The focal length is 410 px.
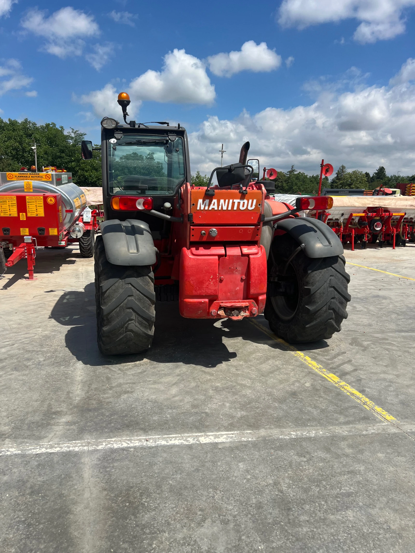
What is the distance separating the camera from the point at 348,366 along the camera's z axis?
14.4 ft

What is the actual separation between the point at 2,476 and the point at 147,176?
3.98m

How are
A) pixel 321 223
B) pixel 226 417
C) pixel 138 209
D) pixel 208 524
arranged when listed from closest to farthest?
pixel 208 524
pixel 226 417
pixel 138 209
pixel 321 223

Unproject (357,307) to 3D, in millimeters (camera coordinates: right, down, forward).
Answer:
(2524, 528, 6883)

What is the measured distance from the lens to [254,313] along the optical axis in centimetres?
426

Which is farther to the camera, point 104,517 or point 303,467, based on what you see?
point 303,467

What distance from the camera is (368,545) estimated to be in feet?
7.03

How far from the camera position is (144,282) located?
4.19m

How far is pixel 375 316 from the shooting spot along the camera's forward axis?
6.38 m

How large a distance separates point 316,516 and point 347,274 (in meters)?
2.86

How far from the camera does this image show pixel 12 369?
4203 mm

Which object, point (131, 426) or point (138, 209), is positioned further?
point (138, 209)

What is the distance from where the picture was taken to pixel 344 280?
459 centimetres

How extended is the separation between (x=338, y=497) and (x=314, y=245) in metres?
2.59

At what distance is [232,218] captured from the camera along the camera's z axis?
414 cm

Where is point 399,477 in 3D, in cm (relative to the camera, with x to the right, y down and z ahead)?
(124, 130, 264)

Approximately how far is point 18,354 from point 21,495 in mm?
2430

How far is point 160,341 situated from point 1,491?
2673mm

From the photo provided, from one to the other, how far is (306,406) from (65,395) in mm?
2131

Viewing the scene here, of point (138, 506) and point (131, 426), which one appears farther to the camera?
point (131, 426)

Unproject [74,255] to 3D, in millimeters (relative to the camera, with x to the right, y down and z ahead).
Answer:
(-3984, -622, 12266)

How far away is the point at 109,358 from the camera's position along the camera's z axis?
4.46m

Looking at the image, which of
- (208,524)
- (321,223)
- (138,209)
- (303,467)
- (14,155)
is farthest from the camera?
(14,155)
